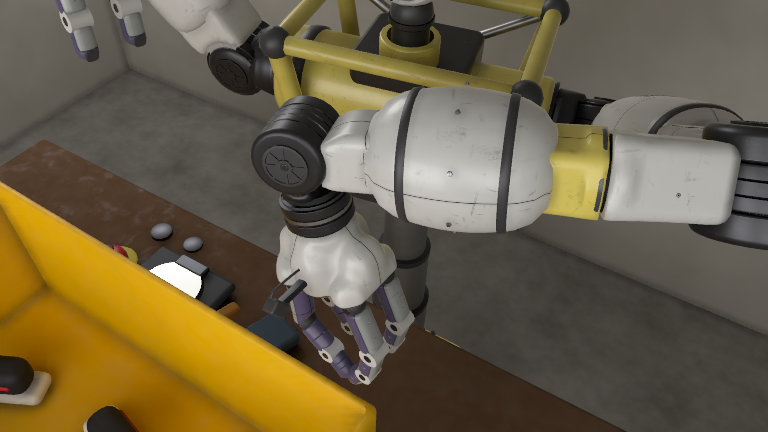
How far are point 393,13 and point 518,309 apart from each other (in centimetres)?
160.4

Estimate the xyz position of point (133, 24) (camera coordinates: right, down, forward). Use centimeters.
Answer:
(-29.2, -22.3, 73.0)

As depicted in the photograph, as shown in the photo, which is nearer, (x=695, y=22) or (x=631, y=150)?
(x=631, y=150)

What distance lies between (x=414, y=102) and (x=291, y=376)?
1.652 ft

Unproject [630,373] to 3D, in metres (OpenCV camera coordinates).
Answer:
(0.863, 0.551, 2.193)

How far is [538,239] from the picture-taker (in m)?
2.620

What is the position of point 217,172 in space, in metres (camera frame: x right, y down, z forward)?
(-0.758, -0.198, 2.852)

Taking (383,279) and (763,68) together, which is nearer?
(383,279)

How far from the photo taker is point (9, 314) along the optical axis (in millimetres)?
1318

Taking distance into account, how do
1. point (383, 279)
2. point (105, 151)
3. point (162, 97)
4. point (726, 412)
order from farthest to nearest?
point (162, 97) → point (105, 151) → point (726, 412) → point (383, 279)

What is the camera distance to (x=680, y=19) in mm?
1792

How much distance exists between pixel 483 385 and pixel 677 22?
1231 mm

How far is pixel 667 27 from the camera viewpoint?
182.4 cm

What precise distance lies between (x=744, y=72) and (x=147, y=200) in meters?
1.685

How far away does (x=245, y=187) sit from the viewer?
2789 mm

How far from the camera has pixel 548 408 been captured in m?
1.226

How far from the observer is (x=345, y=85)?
3.696 ft

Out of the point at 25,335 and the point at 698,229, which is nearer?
the point at 698,229

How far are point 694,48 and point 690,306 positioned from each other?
1.053 meters

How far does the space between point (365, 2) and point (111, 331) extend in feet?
5.042

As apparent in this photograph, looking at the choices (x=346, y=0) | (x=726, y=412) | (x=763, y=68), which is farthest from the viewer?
(x=726, y=412)

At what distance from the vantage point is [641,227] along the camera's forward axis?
2311mm

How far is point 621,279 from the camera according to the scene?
8.155ft
